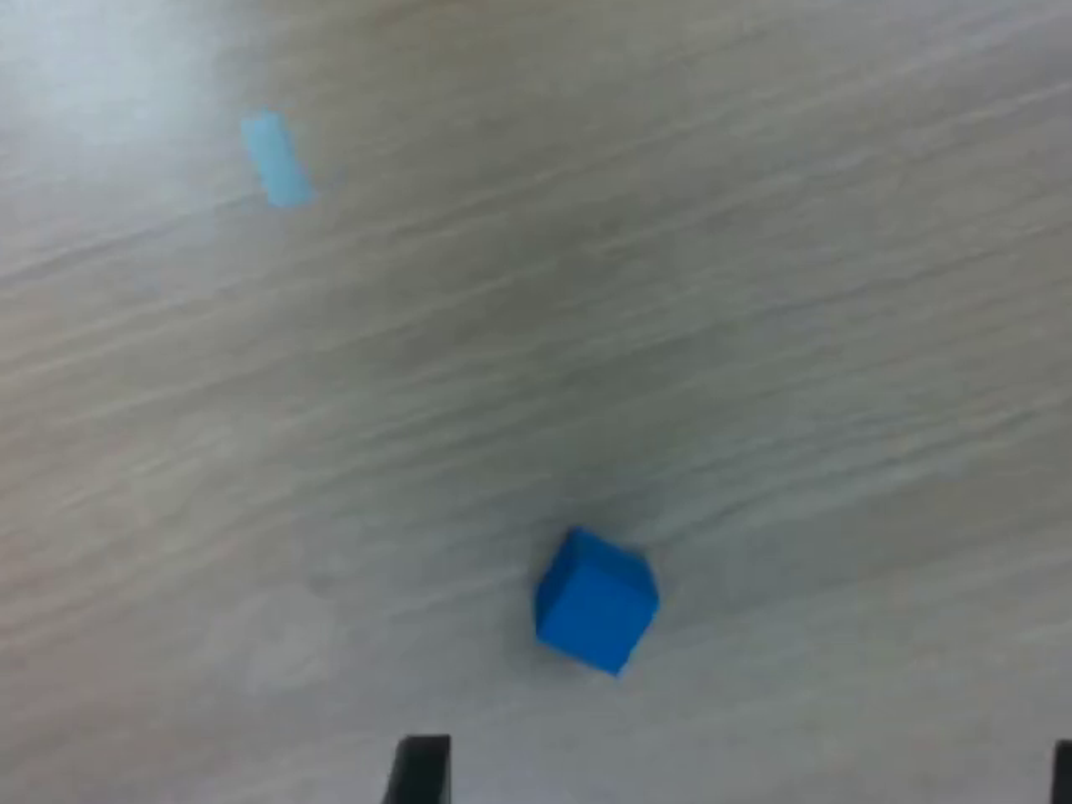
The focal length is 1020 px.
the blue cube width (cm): 3
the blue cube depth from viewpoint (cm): 27
